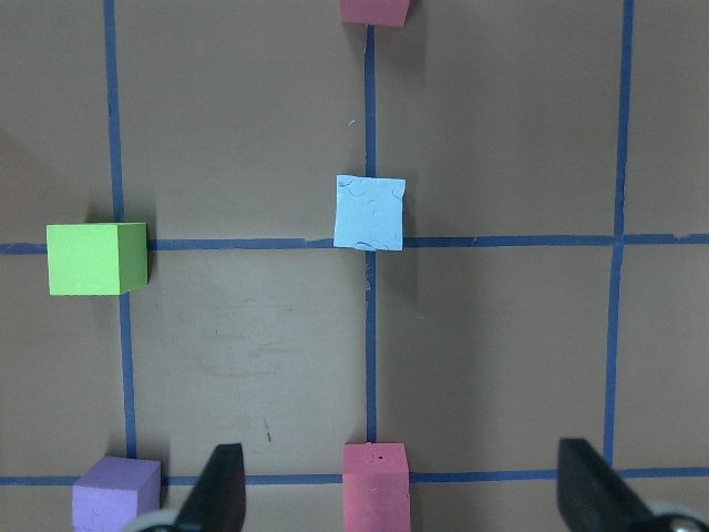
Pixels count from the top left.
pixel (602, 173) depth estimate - 49.1 cm.
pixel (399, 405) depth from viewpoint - 51.2 cm.
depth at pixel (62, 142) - 48.3 cm.
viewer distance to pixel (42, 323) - 49.8 cm.
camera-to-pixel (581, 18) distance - 47.7 cm.
